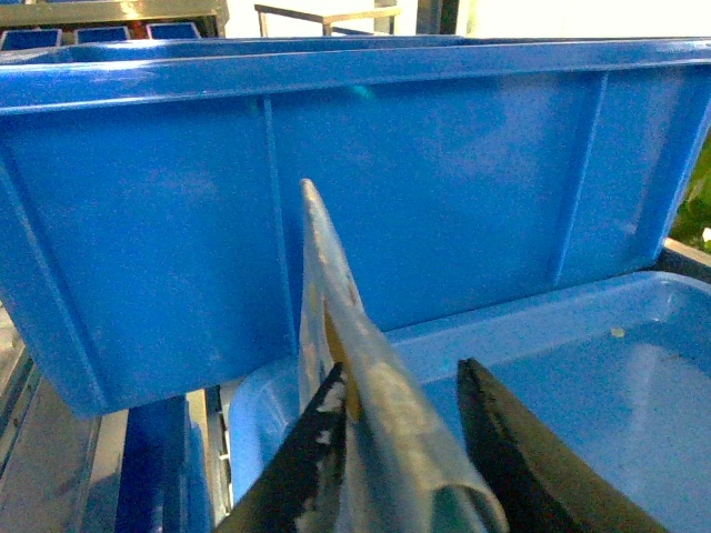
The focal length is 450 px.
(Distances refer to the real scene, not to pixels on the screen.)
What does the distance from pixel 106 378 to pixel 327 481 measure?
19.7cm

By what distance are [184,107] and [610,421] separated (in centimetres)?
26.5

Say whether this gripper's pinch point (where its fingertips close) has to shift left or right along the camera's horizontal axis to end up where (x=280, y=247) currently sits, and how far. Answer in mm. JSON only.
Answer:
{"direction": "left", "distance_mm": 51}

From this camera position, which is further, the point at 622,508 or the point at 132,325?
the point at 132,325

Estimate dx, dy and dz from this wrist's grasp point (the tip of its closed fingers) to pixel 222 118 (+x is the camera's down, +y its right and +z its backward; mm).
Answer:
(-88, -67, -83)

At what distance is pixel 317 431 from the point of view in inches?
2.93

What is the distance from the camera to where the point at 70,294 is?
19.8cm

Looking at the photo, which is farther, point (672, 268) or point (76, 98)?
point (672, 268)

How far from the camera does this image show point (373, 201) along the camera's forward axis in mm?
231

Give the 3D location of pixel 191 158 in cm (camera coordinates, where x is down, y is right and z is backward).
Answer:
(-5.0, -7.3, -18.7)

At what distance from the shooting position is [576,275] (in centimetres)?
31.9

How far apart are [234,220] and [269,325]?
0.208 feet

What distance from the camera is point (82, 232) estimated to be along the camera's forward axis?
0.187 metres

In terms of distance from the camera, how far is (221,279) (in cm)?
21.9

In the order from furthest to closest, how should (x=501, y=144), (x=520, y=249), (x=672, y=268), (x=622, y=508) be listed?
(x=672, y=268) → (x=520, y=249) → (x=501, y=144) → (x=622, y=508)

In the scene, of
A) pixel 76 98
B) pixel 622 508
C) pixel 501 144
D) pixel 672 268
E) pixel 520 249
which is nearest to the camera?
pixel 622 508

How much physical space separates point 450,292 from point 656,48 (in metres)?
0.179

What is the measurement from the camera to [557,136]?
25.5 cm

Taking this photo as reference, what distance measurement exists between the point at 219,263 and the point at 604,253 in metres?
0.266

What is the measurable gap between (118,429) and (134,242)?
4.56 inches

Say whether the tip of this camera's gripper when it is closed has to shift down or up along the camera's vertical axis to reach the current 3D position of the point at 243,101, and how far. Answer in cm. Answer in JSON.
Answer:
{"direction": "up", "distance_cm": 9.4}

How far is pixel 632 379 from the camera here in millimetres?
274

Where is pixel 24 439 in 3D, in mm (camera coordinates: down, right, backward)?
(82, -171, -222)

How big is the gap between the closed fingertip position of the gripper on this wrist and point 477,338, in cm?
19.3

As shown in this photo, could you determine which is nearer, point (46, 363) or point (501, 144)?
point (46, 363)

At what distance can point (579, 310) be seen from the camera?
0.998 feet

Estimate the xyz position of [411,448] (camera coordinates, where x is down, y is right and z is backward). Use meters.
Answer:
(0.027, 0.007, -0.070)
